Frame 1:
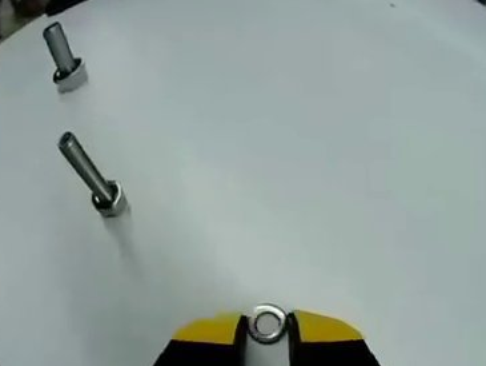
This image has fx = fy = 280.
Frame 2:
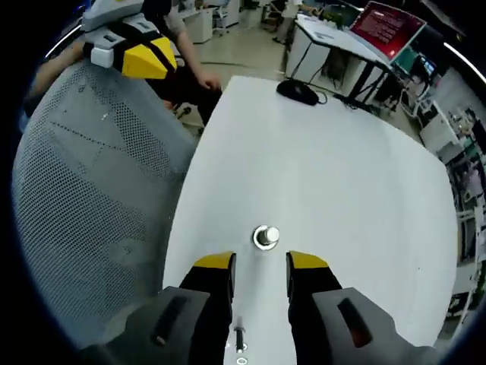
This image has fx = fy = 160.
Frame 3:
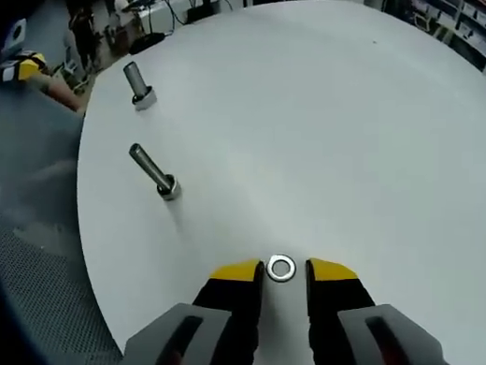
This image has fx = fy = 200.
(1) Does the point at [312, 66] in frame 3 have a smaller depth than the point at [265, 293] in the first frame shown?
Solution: No.
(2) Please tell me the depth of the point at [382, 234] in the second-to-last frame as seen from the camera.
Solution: 25.1 centimeters.
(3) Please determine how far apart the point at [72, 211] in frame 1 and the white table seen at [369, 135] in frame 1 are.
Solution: 21.1 centimeters.
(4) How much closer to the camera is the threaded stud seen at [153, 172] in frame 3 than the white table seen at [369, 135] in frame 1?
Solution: 5.3 centimeters.
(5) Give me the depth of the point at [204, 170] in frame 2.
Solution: 27.5 centimeters.
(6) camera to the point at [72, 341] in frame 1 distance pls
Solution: 11.6 centimeters.
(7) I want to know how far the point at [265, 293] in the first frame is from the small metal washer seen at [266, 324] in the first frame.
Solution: 1.7 centimeters.
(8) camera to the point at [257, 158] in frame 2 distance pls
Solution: 29.2 centimeters.
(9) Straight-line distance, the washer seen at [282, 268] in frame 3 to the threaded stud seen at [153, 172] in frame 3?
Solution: 11.2 centimeters.
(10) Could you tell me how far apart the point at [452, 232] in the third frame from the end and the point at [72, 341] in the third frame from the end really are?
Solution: 23.8 centimeters.
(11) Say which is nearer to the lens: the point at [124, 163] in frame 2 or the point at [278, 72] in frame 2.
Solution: The point at [124, 163] in frame 2.
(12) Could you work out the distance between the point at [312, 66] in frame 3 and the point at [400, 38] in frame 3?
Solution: 41.1 centimeters.
